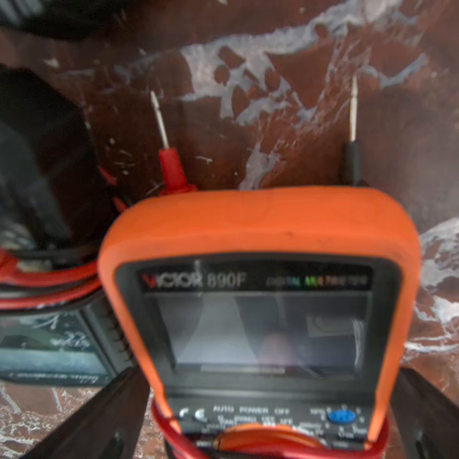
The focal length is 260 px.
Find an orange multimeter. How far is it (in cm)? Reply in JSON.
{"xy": [261, 287], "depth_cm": 6.2}
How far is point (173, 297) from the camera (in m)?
0.066
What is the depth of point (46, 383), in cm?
11.4
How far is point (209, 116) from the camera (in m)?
0.086
